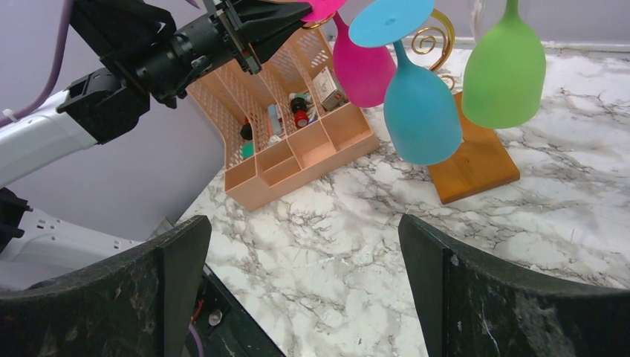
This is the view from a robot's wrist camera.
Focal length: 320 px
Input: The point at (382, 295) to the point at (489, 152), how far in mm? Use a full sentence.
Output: From the point at (382, 295) to the point at (489, 152) it is 285 millimetres.
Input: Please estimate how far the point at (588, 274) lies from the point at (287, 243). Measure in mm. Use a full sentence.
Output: The actual distance between the point at (588, 274) and the point at (287, 243) is close to 460 millimetres.
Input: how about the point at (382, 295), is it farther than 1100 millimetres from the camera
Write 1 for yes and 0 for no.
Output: 0
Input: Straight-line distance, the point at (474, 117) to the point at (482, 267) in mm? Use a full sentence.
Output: The point at (482, 267) lies at a distance from the point at (474, 117) of about 332 millimetres.
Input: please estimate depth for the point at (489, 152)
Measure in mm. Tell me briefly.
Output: The scene depth at the point at (489, 152) is 516 millimetres.
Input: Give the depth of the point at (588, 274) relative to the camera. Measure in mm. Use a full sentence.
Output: The distance from the camera to the point at (588, 274) is 389 millimetres.
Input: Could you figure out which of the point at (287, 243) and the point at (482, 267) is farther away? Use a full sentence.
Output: Of the two, the point at (287, 243) and the point at (482, 267), the farther is the point at (287, 243).
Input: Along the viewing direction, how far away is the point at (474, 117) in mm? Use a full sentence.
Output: Measured from the camera, the point at (474, 117) is 369 millimetres away.
